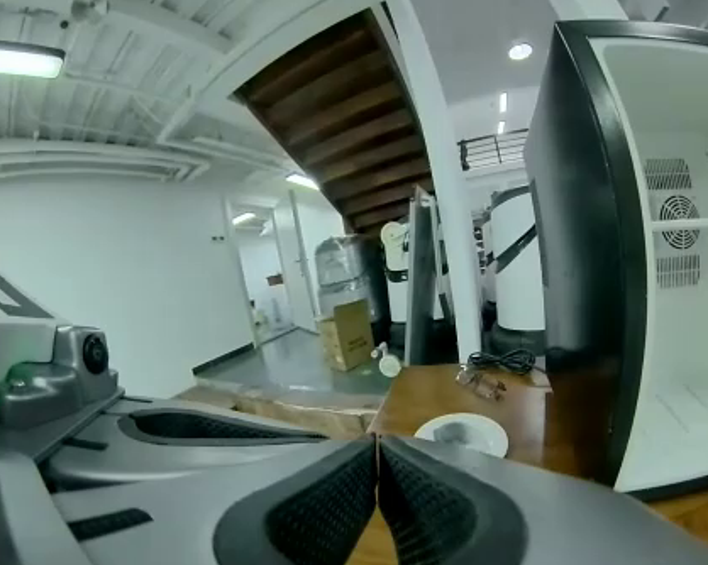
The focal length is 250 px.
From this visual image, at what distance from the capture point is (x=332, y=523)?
6.7cm

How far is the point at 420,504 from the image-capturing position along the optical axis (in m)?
0.07

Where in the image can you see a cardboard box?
(349,332)

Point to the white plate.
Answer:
[461, 435]

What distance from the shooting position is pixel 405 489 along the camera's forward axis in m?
0.07

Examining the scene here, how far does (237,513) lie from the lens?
0.162ft

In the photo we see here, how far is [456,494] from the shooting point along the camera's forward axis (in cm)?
5.6

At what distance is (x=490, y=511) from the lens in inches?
1.80

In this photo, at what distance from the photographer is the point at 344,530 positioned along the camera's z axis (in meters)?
0.07

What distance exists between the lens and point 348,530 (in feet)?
0.23

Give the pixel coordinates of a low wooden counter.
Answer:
(412, 398)
